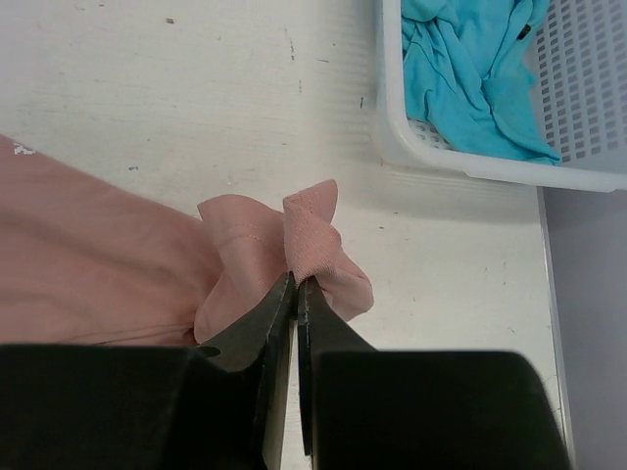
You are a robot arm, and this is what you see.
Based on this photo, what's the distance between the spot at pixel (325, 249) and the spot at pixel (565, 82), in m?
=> 0.40
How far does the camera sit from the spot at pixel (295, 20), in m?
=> 0.37
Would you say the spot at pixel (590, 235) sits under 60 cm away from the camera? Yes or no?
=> yes
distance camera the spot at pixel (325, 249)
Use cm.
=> 14
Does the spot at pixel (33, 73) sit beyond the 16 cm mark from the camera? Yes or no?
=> yes
